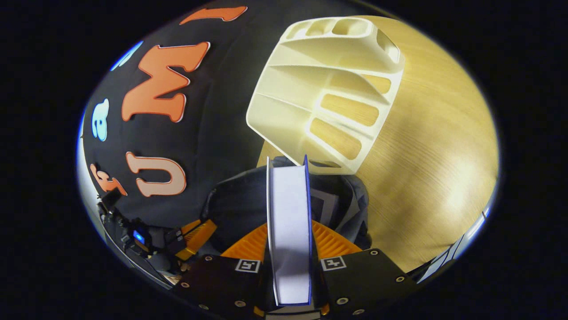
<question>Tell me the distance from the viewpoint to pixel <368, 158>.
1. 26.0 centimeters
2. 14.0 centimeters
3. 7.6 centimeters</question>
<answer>1.</answer>
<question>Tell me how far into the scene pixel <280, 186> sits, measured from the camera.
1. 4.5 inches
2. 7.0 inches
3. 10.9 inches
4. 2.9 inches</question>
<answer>1.</answer>
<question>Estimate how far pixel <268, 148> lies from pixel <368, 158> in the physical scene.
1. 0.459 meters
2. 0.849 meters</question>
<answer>1.</answer>
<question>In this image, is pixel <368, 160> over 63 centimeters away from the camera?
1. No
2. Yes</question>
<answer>1.</answer>
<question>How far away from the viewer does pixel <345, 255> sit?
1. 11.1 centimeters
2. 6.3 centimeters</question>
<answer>2.</answer>
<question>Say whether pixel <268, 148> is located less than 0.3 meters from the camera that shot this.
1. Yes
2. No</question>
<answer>2.</answer>
